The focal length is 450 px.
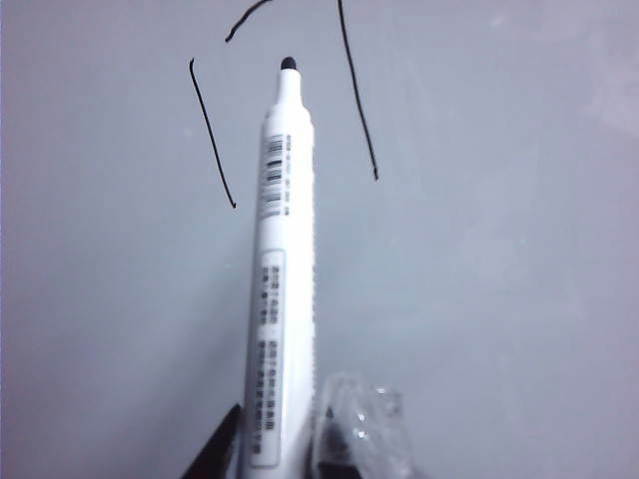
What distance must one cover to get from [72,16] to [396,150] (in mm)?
283

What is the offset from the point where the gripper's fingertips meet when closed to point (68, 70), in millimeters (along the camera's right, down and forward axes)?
(-192, -168, 261)

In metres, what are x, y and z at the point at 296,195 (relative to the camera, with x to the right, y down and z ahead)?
(-0.007, -0.010, 0.106)

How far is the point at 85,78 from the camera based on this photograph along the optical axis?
13.94 inches

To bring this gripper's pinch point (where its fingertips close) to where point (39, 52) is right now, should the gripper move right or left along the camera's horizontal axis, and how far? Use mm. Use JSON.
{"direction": "left", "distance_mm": 218}

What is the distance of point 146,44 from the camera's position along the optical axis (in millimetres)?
354

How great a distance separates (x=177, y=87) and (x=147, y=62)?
0.03 m

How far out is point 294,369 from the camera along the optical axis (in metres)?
0.09

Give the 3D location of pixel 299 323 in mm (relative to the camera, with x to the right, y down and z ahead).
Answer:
(-5, 18, 94)

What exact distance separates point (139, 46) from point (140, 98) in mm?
43

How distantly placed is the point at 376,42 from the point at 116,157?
0.693 feet

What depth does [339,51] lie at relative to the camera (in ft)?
1.11

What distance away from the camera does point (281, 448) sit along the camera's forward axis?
84 millimetres

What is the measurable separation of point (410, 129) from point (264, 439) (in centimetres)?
27.3

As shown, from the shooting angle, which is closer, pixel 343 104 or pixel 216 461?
pixel 216 461

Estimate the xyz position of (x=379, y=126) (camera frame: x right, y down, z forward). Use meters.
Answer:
(0.039, -0.080, 0.324)

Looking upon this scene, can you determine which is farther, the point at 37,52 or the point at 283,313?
the point at 37,52

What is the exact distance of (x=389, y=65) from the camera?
332mm

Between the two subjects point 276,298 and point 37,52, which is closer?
point 276,298

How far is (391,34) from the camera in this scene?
33.6 centimetres

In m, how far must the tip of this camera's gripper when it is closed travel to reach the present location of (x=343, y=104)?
0.27

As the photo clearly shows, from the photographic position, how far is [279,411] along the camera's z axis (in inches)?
3.37

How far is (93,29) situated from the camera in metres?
0.36
